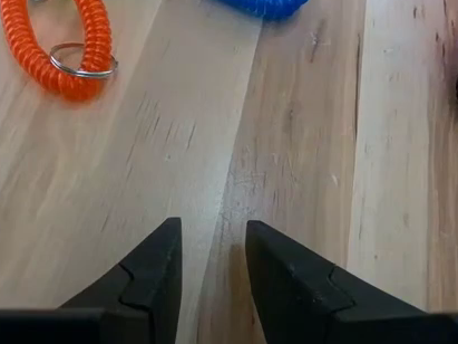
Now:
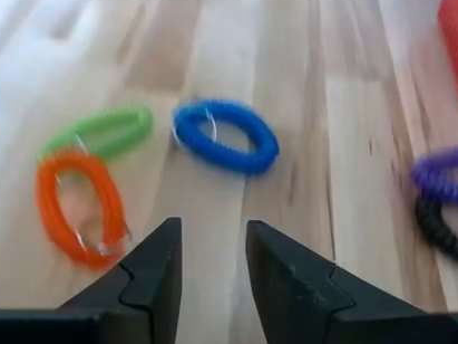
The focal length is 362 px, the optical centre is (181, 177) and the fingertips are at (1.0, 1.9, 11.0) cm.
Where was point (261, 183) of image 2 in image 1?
[281, 32]
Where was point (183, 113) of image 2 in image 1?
out of view
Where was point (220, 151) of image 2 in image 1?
out of view
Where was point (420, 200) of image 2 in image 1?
out of view
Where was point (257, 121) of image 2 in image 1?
out of view
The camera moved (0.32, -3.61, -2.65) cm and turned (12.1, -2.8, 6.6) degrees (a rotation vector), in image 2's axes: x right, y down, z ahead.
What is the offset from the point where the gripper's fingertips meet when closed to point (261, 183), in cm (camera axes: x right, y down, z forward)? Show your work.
In image 1: (281, 32)
Lens distortion: small
Without the rotation = (281, 32) rotated by (-12.1, 2.8, -6.6) degrees = (281, 103)
Shift in y = 103 - 183 = -80 px
Pixels from centre = 103 - 177 = -74 px
Depth = (focal length * move down - pixels from centre * move ahead) / shift = (362 * (-3.61) - (-74) * (-2.65)) / (-80) = (-1306.82 - 196.1) / (-80) = -1502.92 / (-80) = 18.8 cm
Right of the camera = (x - centre x) * depth / focal length = (261 - 181) * 18.8 / 362 = 4.2 cm
Down from the camera = (y - centre y) * depth / focal length = (183 - 177) * 18.8 / 362 = 0.3 cm
From the fingertips = (right, down, depth) - fingertips = (4.2, 0.3, 18.8) - (1.0, 1.9, 11.0) = (3.2, -1.6, 7.8) cm
Between the fingers? no
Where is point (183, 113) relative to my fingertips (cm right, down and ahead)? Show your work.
In image 1: out of view, so can't triangulate
Depth ≈ 20.5 cm
Right of the camera = (x - centre x) * depth / focal length = (183 - 181) * 20.5 / 362 = 0.1 cm
Down from the camera = (y - centre y) * depth / focal length = (113 - 177) * 20.5 / 362 = -3.6 cm
From the fingertips = (right, down, depth) - fingertips = (0.1, -3.6, 20.5) - (1.0, 1.9, 11.0) = (-0.9, -5.5, 9.5) cm
Between the fingers? no
